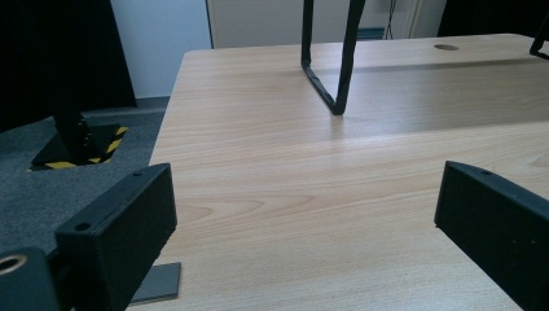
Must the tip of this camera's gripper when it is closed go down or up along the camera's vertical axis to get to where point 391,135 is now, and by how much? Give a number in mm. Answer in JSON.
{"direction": "up", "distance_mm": 29}

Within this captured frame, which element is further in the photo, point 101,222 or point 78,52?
point 78,52

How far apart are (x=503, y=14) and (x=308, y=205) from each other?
1.820 meters

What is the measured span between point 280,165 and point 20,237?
1.231m

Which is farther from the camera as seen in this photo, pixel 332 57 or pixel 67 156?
pixel 67 156

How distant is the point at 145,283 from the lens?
0.158 metres

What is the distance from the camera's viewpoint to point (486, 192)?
0.249ft

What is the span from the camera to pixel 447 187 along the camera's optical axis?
0.091 meters

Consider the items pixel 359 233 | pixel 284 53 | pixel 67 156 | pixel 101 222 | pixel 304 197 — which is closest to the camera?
pixel 101 222

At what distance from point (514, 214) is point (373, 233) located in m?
0.128

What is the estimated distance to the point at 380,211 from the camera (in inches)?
8.11

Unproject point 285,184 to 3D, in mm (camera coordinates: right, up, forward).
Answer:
(9, -24, 233)

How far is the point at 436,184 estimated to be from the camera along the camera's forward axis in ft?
0.759

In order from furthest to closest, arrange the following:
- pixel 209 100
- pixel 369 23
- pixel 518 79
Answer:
pixel 369 23 → pixel 518 79 → pixel 209 100

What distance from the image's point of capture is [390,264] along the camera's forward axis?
0.170 meters

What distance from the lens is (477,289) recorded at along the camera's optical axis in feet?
0.512

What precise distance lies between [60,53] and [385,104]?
1.799 metres

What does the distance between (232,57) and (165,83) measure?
1305mm

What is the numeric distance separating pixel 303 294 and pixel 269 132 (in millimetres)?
183

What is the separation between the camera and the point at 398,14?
5.365 feet

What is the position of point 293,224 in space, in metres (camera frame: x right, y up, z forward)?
(0.013, -0.048, 0.197)

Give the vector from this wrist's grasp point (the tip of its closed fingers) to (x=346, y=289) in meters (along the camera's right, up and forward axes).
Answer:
(0.031, -0.068, 0.044)

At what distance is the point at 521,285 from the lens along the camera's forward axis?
0.220 ft

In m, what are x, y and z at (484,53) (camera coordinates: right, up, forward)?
(0.436, 0.211, 0.578)

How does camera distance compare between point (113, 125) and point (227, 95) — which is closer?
point (227, 95)

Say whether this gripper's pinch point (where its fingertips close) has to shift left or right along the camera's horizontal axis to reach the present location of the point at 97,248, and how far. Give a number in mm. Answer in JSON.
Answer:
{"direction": "left", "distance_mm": 44}

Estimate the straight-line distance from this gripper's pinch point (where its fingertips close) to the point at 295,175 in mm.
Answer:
129
